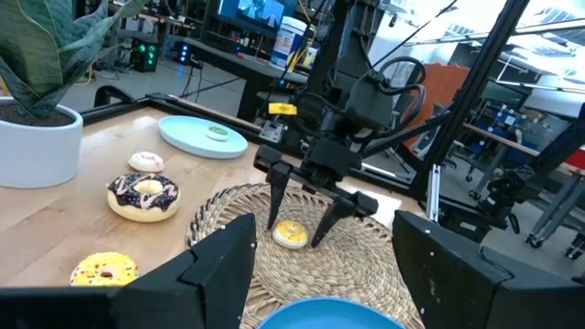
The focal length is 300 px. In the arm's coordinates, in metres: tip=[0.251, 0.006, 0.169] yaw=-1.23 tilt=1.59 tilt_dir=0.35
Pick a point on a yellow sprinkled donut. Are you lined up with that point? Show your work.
Yellow sprinkled donut: at (108, 269)
Spot straight below the gripper: below the image
Offset right in the image ≈ -0.127 m
Offset up in the image ≈ 0.115 m
Image right, in the arm's axes = (cos(yaw), sin(yaw)) = (cos(-1.23), sin(-1.23)) = (0.334, -0.942)
Image up, in the arm's axes = (-sin(yaw), cos(yaw)) = (0.942, 0.334)
Move = offset right × image right + offset up × image up = -0.127 × (0.334, -0.942) + 0.115 × (0.942, 0.334) = (0.066, 0.158) m
New position = tip + move = (0.251, 0.006) + (0.066, 0.158) = (0.317, 0.164) m
Length of the move = √(0.066² + 0.158²) = 0.171 m
Lined up (within 0.02 m)? 0.171 ≥ 0.02, so no
